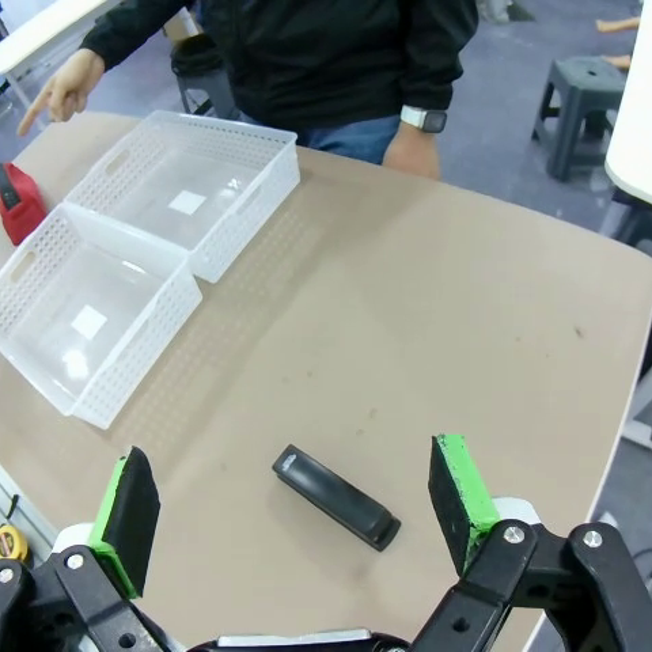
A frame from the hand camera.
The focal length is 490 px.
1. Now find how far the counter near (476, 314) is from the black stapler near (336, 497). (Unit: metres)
0.236
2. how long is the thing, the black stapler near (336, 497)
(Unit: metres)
0.121
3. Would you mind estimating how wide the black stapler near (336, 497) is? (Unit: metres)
0.032
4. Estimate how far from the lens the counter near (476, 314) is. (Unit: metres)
0.494
